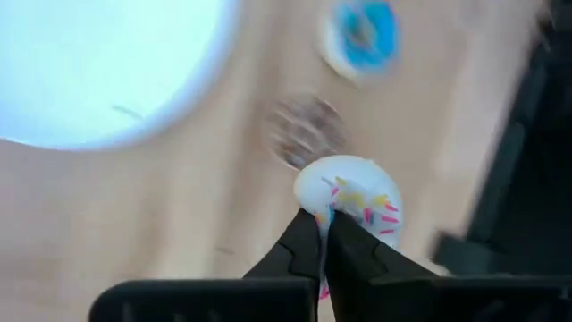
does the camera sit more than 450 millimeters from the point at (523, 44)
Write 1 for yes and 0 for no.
0
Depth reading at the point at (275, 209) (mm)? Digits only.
237
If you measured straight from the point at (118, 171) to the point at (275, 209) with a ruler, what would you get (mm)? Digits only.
122
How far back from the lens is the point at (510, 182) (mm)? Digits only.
253
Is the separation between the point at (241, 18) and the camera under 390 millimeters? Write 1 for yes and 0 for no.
1
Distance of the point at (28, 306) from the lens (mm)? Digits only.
229
